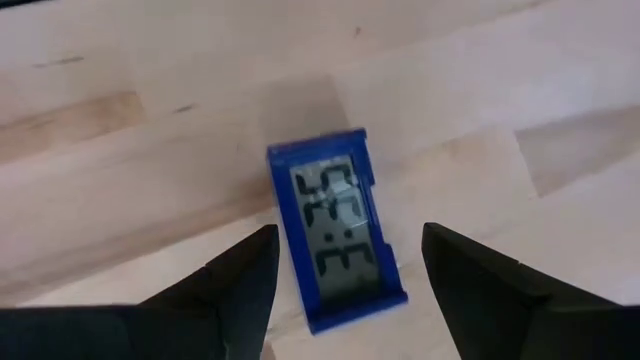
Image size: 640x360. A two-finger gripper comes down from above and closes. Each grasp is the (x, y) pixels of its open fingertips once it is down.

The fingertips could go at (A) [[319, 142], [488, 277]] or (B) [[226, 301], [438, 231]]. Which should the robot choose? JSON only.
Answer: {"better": "B", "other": "finger_hits_object"}

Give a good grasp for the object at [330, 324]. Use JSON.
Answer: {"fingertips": [[252, 247], [401, 207]]}

